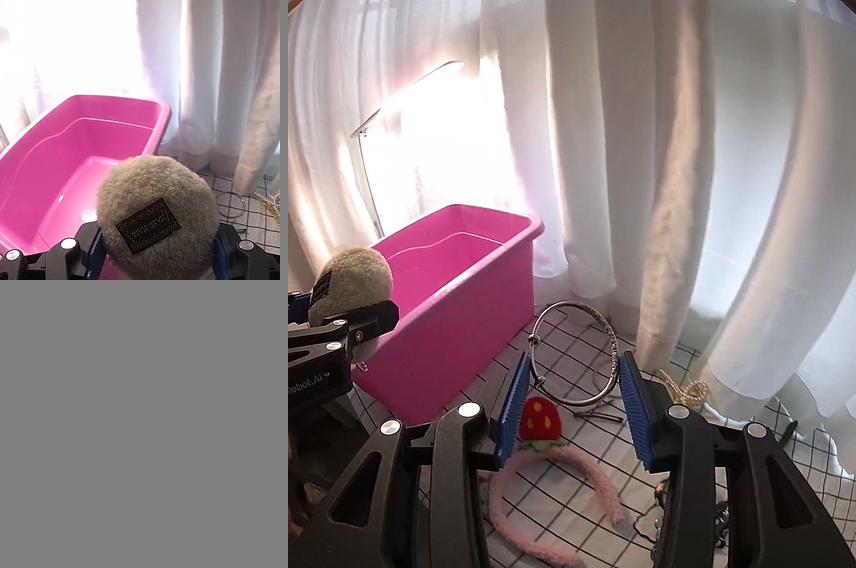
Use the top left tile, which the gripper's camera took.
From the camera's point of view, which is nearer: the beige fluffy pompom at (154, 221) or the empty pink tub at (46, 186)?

the beige fluffy pompom

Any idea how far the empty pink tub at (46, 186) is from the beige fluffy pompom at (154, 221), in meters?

approximately 0.372 m

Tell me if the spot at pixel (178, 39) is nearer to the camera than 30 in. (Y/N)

Y

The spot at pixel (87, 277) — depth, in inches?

approximately 2.4 in

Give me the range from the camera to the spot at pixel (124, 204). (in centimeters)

approximately 8.7 cm

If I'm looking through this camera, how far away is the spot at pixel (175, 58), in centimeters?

approximately 33.4 cm

